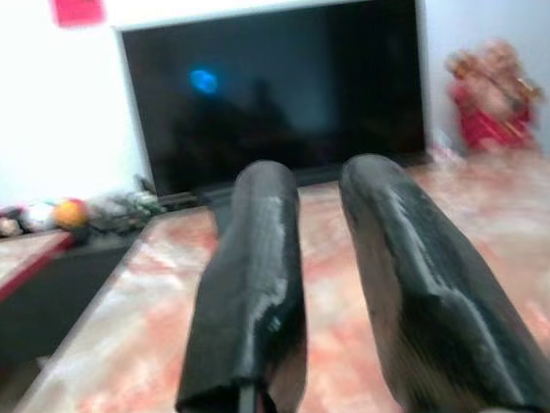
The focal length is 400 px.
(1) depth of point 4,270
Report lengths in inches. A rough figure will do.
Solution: Maybe 29in.
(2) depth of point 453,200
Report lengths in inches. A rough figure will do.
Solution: Maybe 30in.
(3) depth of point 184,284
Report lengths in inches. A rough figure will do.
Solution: Maybe 23in.
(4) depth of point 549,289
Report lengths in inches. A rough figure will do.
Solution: Maybe 17in.
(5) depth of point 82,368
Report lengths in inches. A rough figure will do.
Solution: Maybe 16in.
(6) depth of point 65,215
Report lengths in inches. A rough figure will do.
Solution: Maybe 46in.
